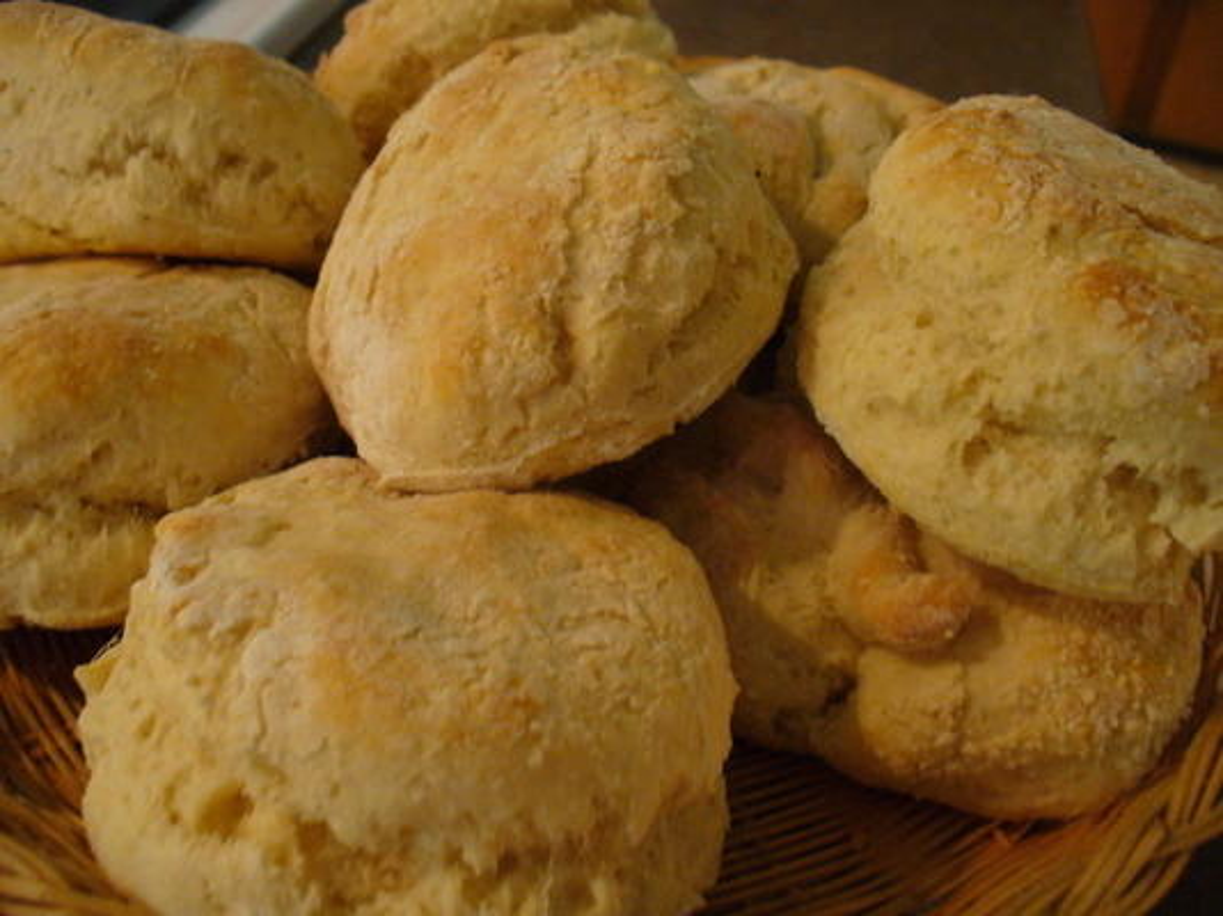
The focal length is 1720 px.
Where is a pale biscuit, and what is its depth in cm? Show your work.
Pixel: (912, 630)
Edges: (637, 475), (1146, 768)
Size in pixels = √((1146 − 637)² + (768 − 475)²) = 587 px
Real size ≈ 7.5 cm
Depth = focal length × real size ÷ size in pixels = 1720 × 7.5 ÷ 587 = 22.0 cm
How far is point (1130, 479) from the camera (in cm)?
20.2
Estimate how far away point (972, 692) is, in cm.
21.6
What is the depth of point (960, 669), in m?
0.216
